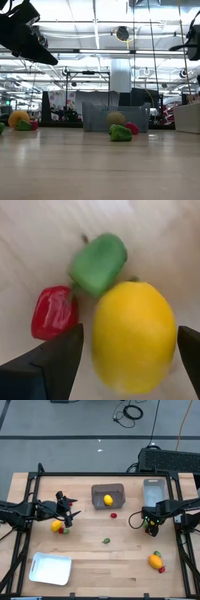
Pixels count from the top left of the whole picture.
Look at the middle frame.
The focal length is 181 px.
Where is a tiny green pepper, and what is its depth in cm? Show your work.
Pixel: (99, 264)
Edge pixels: (85, 293), (110, 232)
Size in the image = √((110 − 85)² + (293 − 232)²) = 66 px
Physical size ≈ 3.7 cm
Depth = focal length × physical size / size in the image = 181 × 3.7 / 66 = 10.1 cm
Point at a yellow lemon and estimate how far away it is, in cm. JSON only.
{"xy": [133, 336], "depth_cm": 8.6}
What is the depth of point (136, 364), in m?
0.087
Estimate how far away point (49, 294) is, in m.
0.107
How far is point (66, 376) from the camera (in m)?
0.079
